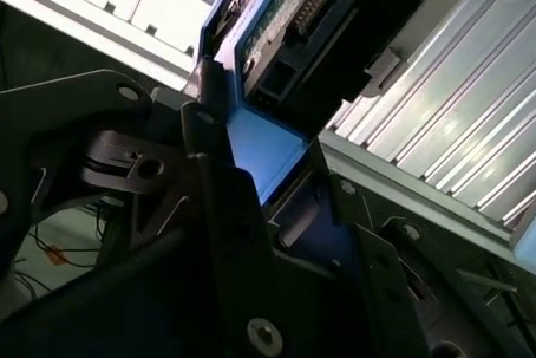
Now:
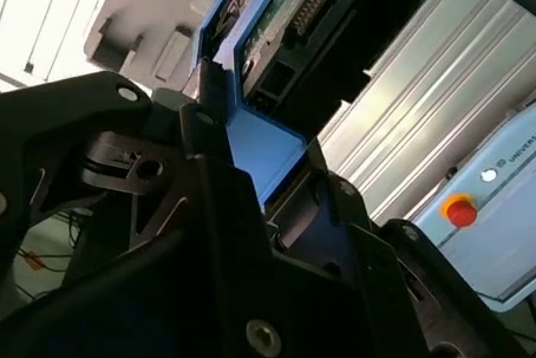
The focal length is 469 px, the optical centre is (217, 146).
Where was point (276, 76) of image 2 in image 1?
moved
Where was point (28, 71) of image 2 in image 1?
[109, 11]
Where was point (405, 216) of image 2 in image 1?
[534, 192]
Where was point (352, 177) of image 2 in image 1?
[480, 145]
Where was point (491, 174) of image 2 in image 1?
out of view
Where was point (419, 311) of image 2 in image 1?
on the gripper
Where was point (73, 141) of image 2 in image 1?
on the gripper
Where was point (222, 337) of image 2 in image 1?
on the gripper
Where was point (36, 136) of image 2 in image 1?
on the gripper
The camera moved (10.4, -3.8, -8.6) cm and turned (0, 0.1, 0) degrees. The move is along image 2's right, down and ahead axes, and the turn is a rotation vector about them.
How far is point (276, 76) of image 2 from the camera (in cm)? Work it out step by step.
Match in image 1: it moved, so can't triangulate
Depth ~ 13.1 cm
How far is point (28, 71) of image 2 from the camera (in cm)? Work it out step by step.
Match in image 1: (109, 11)
Lens distortion: small
With the camera's turn undone = (109, 11) rotated by (0, -0.1, 0) degrees = (108, 11)
Disparity in x = 108 - 28 = 80 px
Pixels from centre = 108 - 217 = -109 px
Depth = (focal length * move right - pixels from centre * move ahead) / disparity = (469 * 10.4 - (-109) * (-8.6)) / 80 = (4877.6 - 937.4) / 80 = 3940.2 / 80 = 49.3 cm
